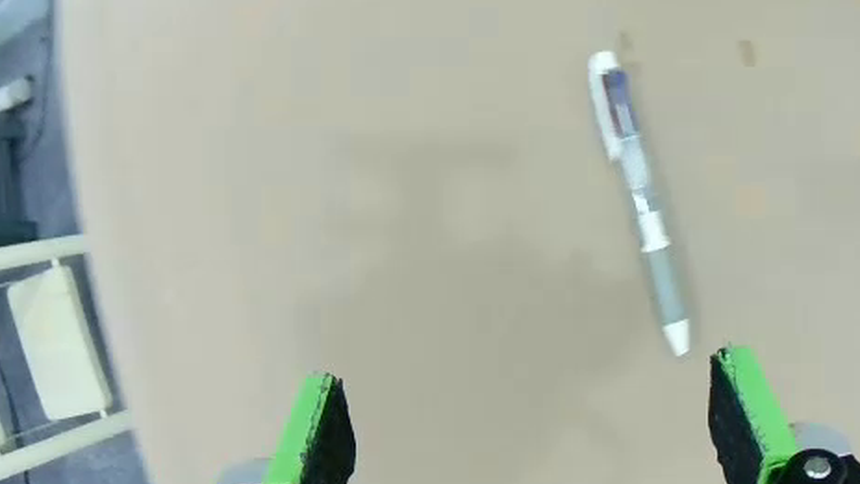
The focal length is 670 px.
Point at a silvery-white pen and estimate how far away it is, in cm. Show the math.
Pixel: (607, 78)
Edges: (599, 52), (679, 355)
Apparent size = sqrt((679 - 599)**2 + (355 - 52)**2) = 313 px
Real size ~ 14.3 cm
Distance from the camera = focal length * real size / apparent size = 670 * 14.3 / 313 = 30.6 cm
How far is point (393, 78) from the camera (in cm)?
31.8
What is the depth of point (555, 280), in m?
0.309
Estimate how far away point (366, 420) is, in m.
0.320
